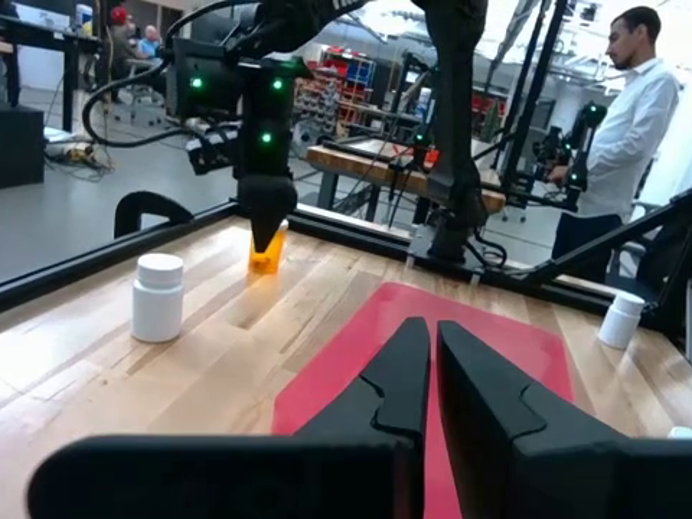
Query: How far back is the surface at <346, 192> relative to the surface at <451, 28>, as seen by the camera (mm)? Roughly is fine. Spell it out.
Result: one thousand four hundred seventy-three millimetres
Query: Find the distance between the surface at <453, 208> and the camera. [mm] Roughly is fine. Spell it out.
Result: seven hundred six millimetres
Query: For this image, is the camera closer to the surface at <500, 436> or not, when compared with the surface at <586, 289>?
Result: yes
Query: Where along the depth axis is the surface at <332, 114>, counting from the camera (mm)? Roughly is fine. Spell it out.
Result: three thousand seven hundred forty-seven millimetres
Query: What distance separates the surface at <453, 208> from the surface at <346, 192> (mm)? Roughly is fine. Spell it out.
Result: one thousand three hundred eighty-eight millimetres
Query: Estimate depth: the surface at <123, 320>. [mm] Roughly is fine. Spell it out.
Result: four hundred fifty-four millimetres
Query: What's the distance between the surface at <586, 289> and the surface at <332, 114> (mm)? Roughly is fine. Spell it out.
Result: three thousand two hundred eighty-two millimetres
